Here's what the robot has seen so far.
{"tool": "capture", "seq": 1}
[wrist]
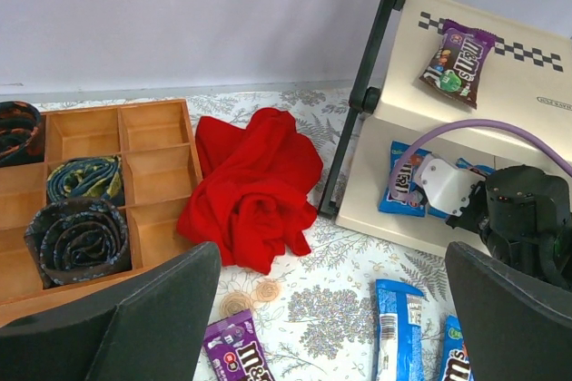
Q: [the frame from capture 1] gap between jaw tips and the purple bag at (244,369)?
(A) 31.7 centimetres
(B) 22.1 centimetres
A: A
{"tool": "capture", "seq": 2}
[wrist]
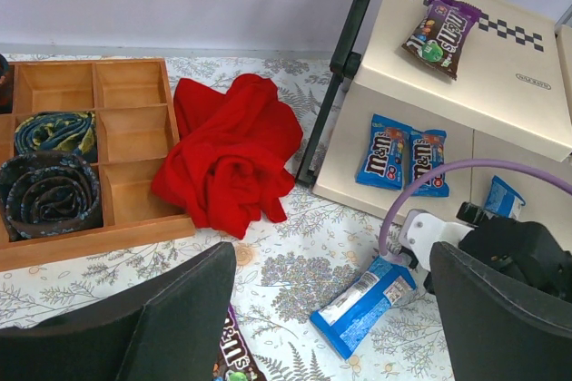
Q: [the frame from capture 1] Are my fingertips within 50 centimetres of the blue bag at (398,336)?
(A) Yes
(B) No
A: A
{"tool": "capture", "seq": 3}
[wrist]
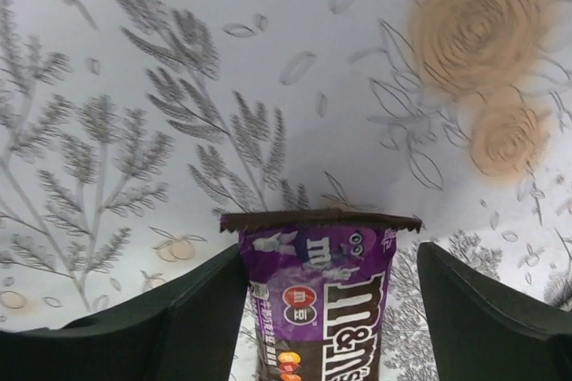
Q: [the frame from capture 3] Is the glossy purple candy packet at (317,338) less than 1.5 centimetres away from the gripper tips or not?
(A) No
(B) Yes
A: A
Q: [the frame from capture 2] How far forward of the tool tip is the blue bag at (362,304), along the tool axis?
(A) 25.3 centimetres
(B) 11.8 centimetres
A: B
